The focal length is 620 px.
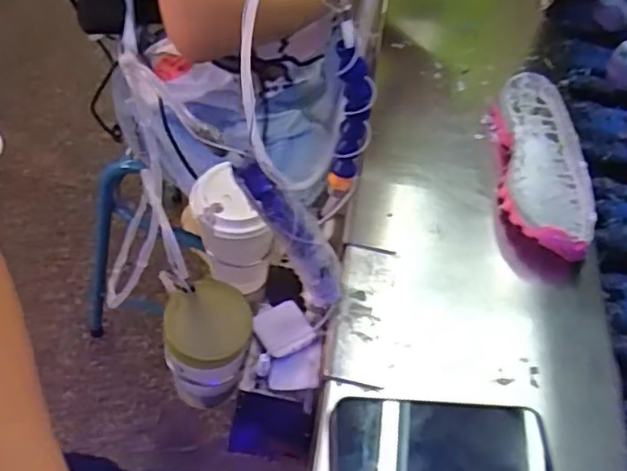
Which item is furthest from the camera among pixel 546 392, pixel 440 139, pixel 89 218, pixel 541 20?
pixel 89 218

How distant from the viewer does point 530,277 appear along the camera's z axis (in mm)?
606

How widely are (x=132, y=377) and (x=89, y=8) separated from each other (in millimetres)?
779

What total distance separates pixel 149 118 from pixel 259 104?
0.147 m

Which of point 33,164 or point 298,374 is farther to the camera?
point 33,164

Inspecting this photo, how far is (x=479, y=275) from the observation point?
0.588 metres

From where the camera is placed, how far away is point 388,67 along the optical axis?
3.063 ft

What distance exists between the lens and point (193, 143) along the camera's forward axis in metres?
0.778

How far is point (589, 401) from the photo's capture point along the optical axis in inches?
20.22

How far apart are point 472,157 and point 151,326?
865 mm

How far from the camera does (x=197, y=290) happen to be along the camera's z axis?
21.41 inches

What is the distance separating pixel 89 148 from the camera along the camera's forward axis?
171.4 cm

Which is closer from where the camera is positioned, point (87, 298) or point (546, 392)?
point (546, 392)

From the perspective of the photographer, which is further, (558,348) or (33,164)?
(33,164)

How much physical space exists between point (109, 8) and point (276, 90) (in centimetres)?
22.2

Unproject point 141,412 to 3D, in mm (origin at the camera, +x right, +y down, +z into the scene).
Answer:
(-339, 349, 1229)

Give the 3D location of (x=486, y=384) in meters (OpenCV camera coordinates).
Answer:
(0.138, 0.119, 0.498)

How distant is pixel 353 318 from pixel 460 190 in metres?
0.204

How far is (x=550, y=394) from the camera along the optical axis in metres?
0.512

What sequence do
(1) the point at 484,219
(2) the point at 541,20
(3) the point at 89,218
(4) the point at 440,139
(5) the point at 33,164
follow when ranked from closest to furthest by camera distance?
(1) the point at 484,219 → (4) the point at 440,139 → (2) the point at 541,20 → (3) the point at 89,218 → (5) the point at 33,164

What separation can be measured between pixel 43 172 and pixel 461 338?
4.738ft

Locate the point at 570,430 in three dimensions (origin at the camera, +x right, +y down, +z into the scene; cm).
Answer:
(20.4, 15.4, 49.3)

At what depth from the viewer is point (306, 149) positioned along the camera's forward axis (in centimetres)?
82.2
